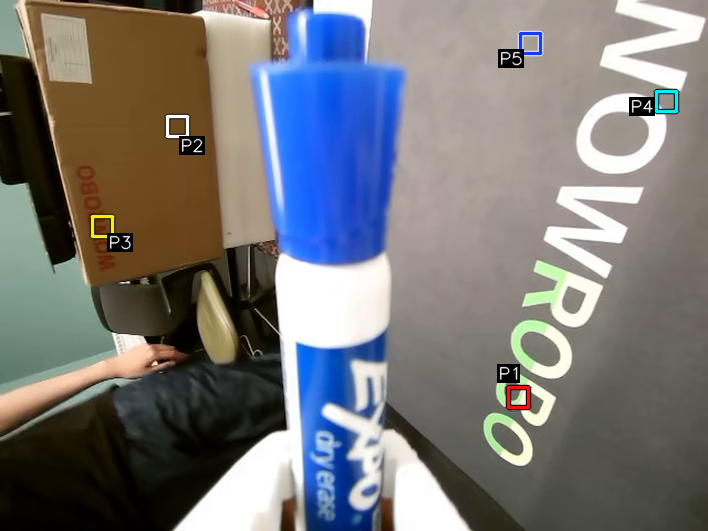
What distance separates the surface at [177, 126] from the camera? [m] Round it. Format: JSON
{"value_m": 0.68}
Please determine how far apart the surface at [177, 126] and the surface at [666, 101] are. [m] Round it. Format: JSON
{"value_m": 0.70}
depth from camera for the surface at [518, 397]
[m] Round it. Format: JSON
{"value_m": 0.27}
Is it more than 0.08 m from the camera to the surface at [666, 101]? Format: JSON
{"value": true}
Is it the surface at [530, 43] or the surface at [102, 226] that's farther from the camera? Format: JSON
{"value": "surface at [102, 226]"}
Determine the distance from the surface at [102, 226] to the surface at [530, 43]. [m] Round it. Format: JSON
{"value_m": 0.72}
